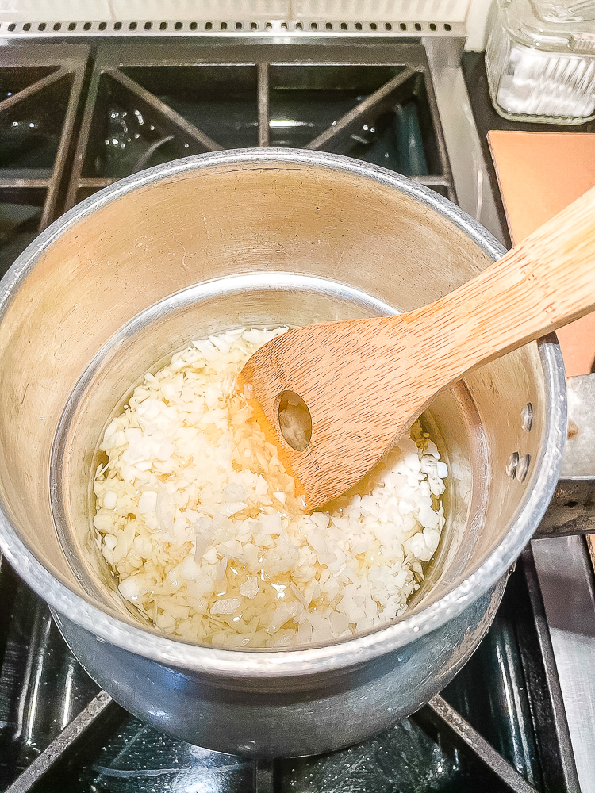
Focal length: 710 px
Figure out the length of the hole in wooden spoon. 2.0 centimeters
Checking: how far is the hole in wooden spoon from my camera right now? 23.3 centimeters
